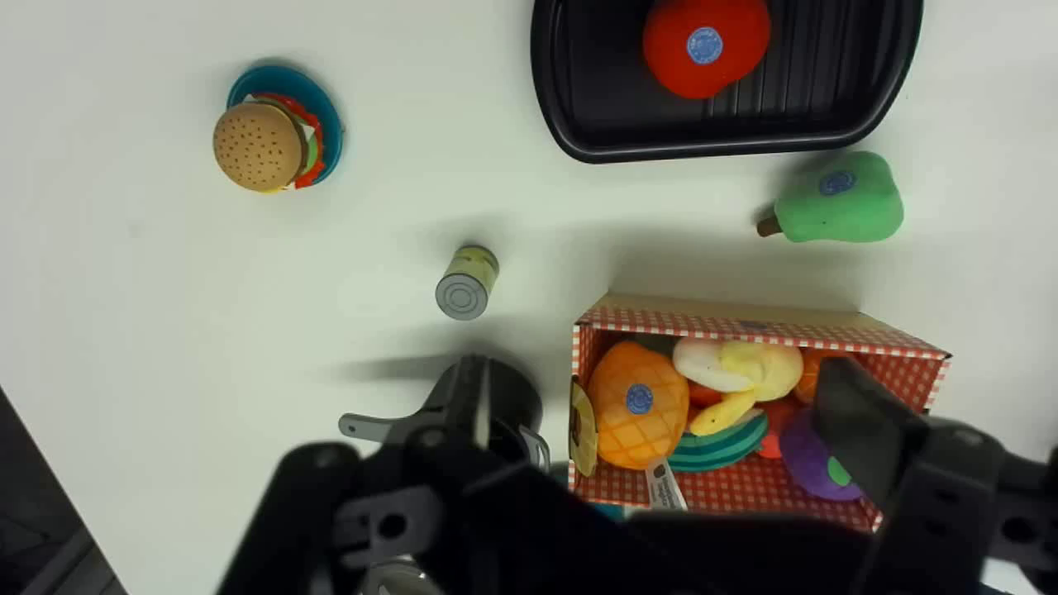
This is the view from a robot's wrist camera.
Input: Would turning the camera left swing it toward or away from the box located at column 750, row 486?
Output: Away from.
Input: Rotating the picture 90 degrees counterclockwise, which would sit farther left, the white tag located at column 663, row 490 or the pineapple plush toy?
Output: The pineapple plush toy.
